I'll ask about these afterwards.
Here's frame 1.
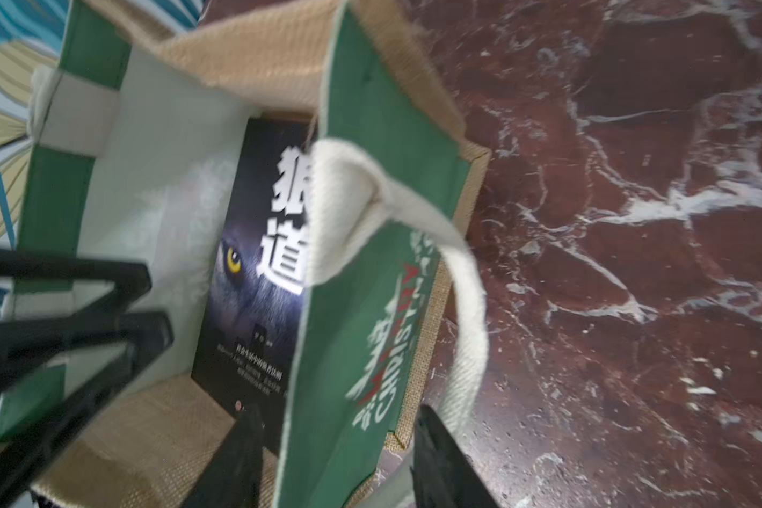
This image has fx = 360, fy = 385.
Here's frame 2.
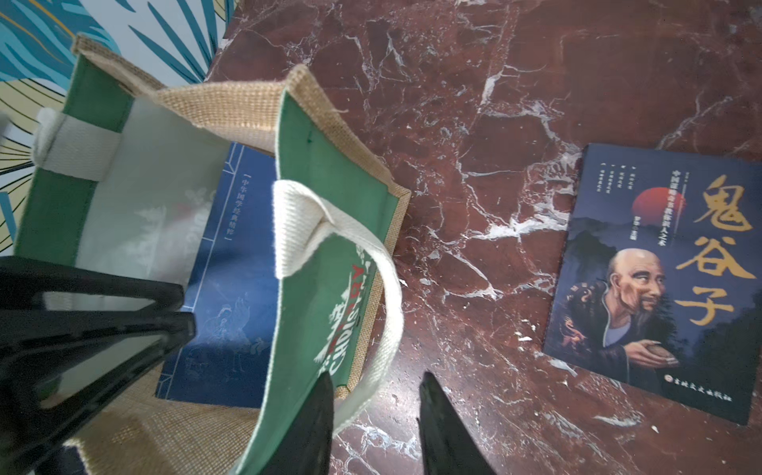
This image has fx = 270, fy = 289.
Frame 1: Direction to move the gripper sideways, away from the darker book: right.
